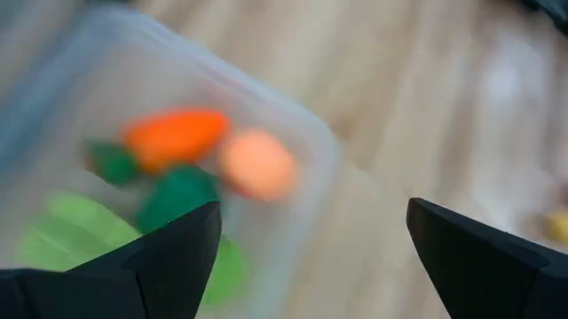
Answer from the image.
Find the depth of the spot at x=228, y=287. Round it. 7in.
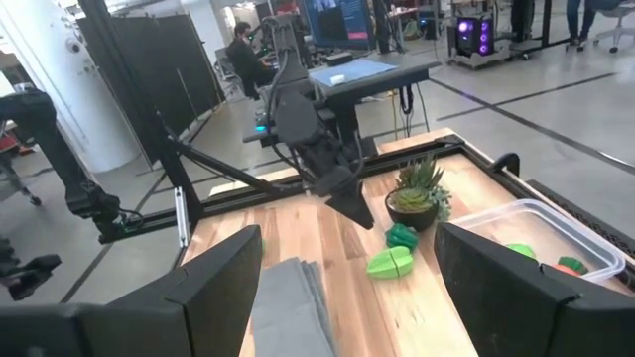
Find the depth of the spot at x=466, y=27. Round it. 182in.
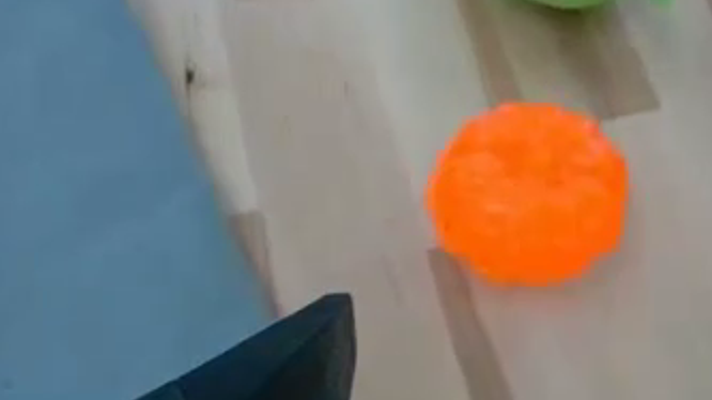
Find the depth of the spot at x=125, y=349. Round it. 7in.
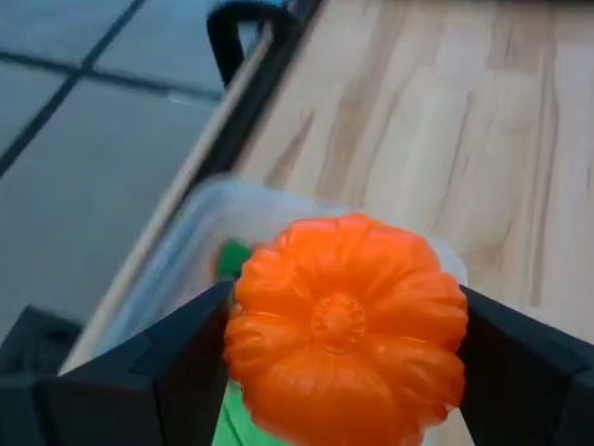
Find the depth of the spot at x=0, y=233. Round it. 56in.
